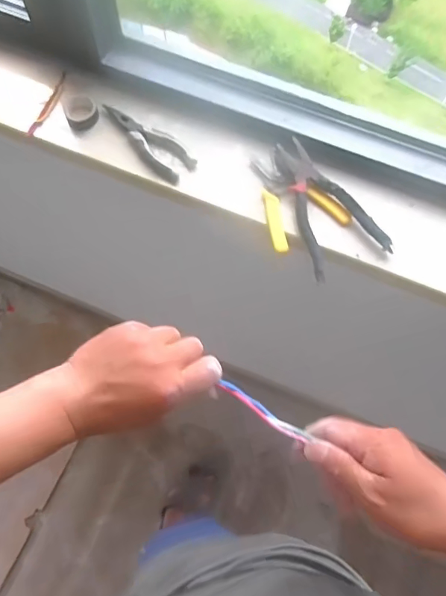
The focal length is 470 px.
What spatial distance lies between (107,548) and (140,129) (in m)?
1.140

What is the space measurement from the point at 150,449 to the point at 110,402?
3.447ft

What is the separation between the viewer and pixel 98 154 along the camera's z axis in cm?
64.5

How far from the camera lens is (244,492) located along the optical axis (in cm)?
129.9

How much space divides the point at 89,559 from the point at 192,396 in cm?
115.2

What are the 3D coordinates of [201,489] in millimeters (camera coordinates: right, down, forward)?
(-60, 539, 1320)

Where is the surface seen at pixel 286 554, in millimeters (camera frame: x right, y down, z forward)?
(66, 264, 482)

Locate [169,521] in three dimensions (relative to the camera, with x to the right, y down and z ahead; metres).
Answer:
(-0.147, 0.615, 1.289)

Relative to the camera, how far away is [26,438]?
34.5 centimetres

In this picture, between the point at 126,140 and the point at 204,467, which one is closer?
the point at 126,140

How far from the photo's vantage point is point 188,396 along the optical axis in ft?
1.231

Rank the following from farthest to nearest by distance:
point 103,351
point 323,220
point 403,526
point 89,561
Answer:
point 89,561
point 323,220
point 103,351
point 403,526

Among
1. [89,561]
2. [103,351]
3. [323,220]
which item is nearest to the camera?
[103,351]

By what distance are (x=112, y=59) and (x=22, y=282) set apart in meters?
1.062

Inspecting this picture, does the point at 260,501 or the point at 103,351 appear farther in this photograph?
the point at 260,501

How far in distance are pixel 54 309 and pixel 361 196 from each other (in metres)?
1.189

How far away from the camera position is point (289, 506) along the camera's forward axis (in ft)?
4.100

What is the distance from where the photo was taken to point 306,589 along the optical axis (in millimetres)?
380

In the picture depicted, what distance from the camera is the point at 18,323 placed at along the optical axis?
1515 millimetres

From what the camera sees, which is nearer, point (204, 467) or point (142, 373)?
point (142, 373)

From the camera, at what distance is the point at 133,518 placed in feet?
4.285

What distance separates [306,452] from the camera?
14.85 inches

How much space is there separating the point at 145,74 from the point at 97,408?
1.648 ft
